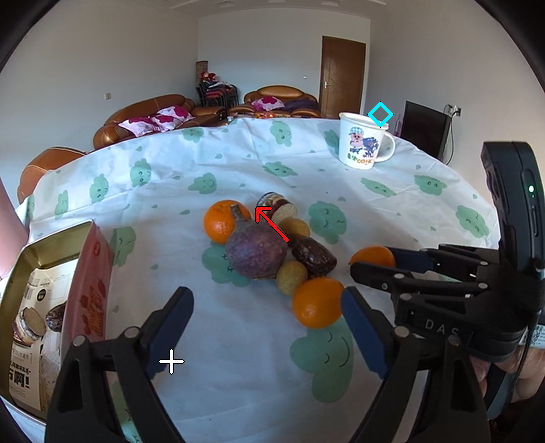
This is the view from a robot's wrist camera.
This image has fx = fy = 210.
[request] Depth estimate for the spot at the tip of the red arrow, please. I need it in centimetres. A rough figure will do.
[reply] I'd estimate 22 cm.
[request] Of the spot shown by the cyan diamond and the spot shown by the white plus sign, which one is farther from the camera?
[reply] the spot shown by the cyan diamond
